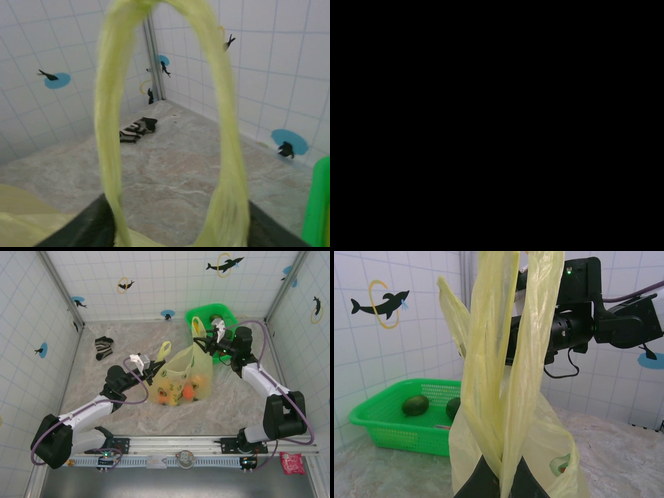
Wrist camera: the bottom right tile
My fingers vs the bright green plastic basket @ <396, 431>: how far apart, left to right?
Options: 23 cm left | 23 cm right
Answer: 23 cm left
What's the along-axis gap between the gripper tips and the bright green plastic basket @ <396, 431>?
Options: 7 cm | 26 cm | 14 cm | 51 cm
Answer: 26 cm
